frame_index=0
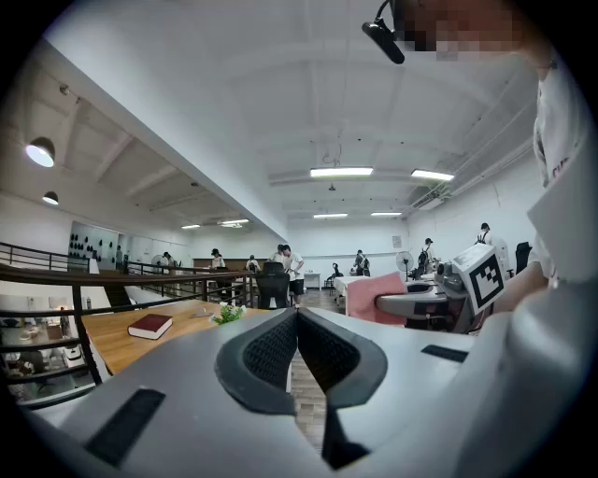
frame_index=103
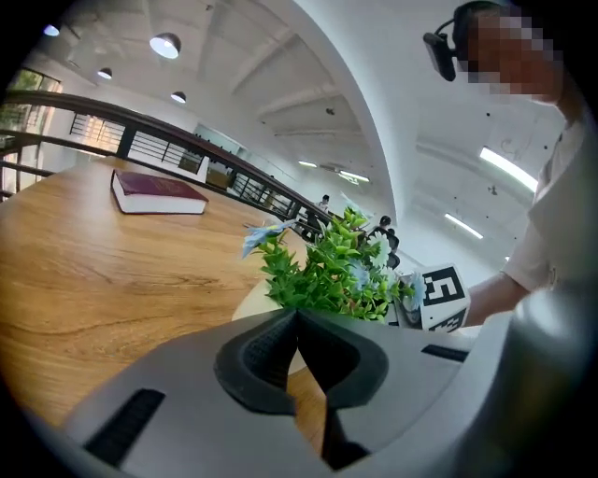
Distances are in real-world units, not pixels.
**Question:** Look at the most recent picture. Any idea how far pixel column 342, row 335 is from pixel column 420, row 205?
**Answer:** 5.36m

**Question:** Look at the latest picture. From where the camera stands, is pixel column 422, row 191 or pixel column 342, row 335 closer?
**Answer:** Pixel column 342, row 335

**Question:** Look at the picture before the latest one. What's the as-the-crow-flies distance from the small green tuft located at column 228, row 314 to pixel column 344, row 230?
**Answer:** 5.66m

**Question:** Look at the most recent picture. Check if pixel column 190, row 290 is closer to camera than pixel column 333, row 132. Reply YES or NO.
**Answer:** YES

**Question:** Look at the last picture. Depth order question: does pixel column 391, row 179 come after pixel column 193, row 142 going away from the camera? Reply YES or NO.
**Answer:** YES

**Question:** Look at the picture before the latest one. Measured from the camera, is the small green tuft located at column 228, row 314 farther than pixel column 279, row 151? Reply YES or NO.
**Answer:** NO

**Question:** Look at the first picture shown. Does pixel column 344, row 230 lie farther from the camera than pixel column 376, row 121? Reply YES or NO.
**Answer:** YES

